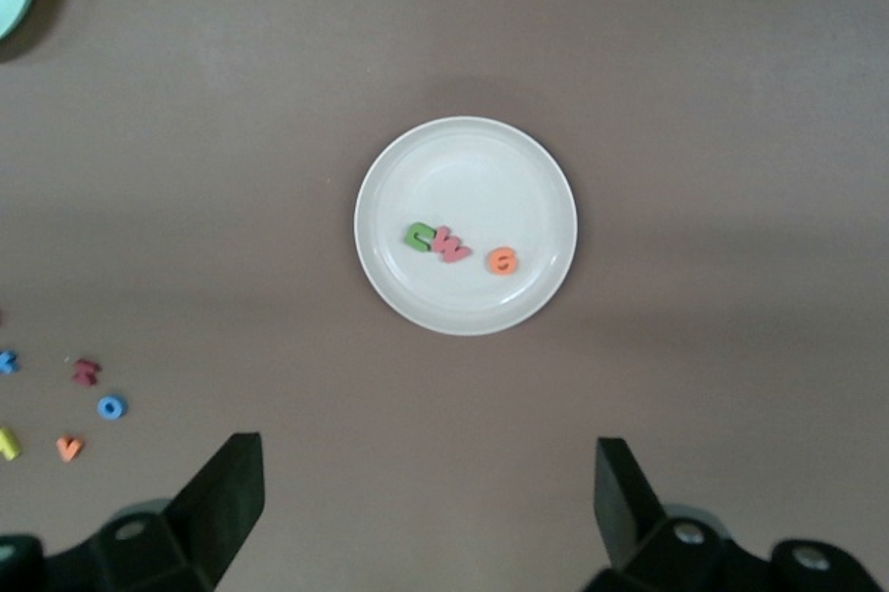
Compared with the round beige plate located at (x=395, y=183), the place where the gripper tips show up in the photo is lower.
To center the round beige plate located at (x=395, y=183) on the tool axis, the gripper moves 5.5 centimeters to the left and 7.3 centimeters up.
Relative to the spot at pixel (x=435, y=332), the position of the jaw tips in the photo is lower.
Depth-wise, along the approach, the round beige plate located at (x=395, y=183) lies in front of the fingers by 36.5 centimeters.
